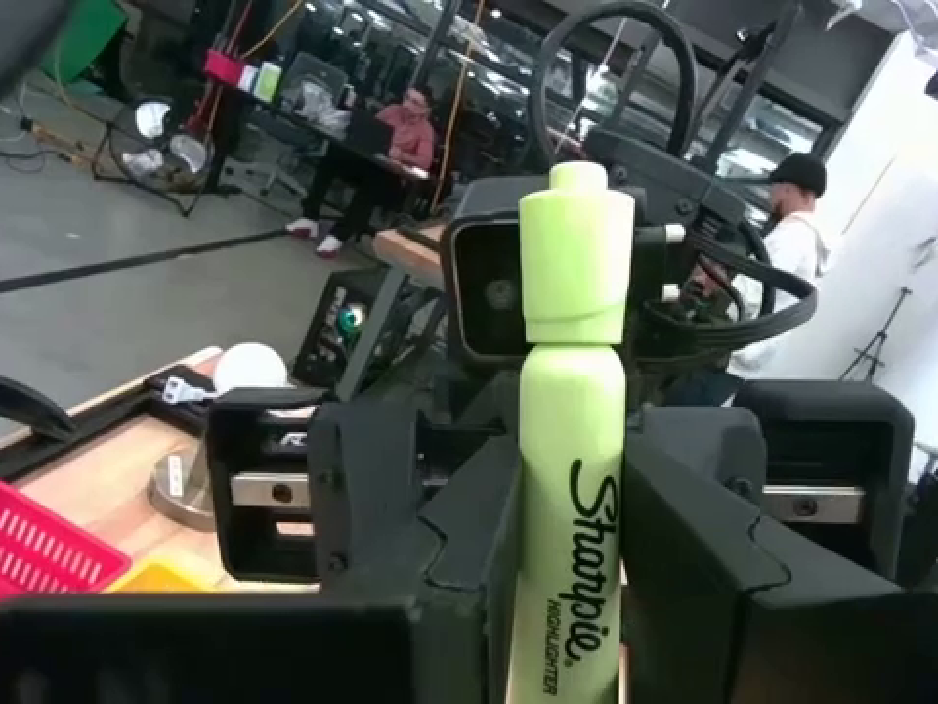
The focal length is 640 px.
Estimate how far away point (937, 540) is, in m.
0.57
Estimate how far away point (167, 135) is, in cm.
394.3
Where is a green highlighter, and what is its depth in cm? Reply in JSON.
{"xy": [577, 216], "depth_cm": 9.3}
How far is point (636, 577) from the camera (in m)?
0.09
